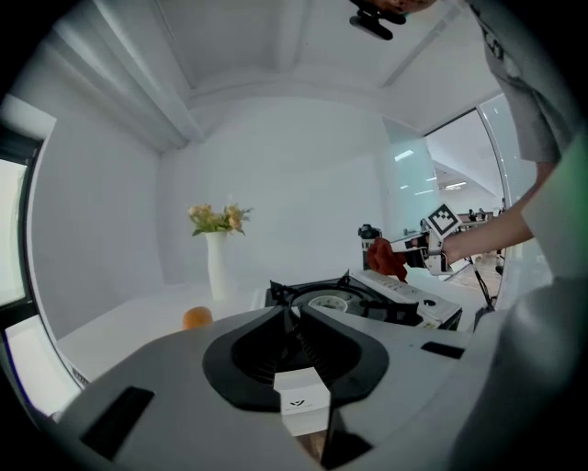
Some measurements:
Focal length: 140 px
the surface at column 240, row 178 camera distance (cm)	106.2
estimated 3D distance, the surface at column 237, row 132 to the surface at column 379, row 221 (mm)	1596
